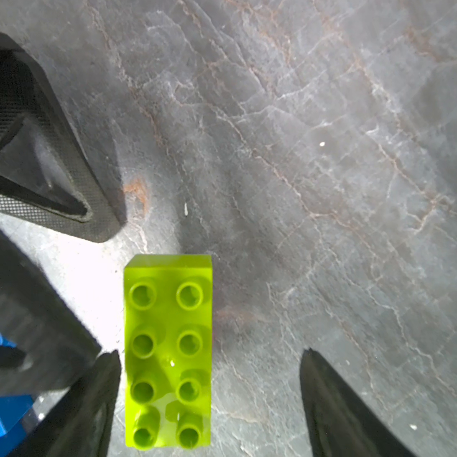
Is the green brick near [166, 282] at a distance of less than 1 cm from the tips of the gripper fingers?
no

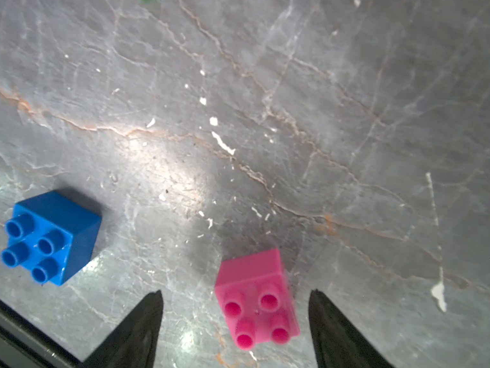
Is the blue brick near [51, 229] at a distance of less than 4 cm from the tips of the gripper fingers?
no

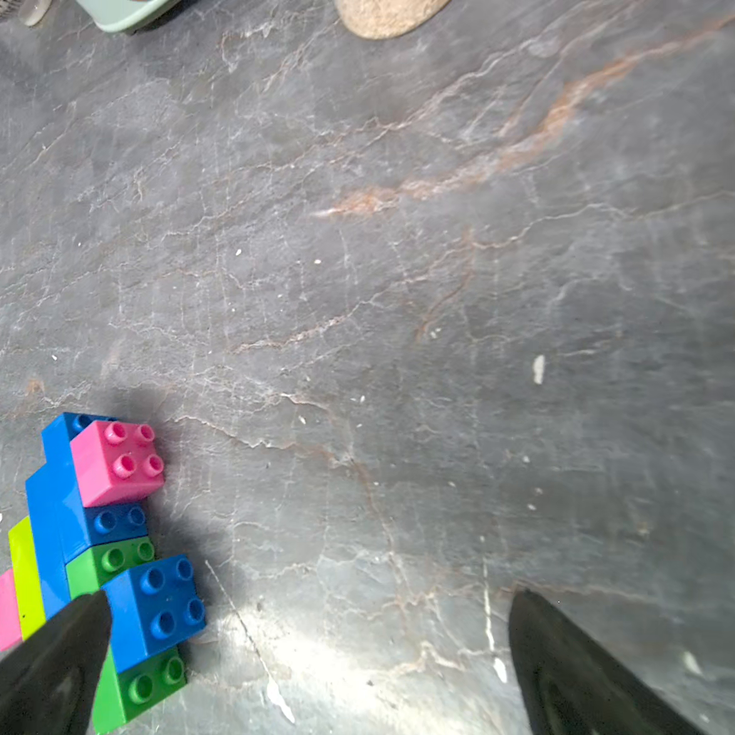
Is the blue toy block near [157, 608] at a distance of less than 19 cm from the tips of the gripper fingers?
yes

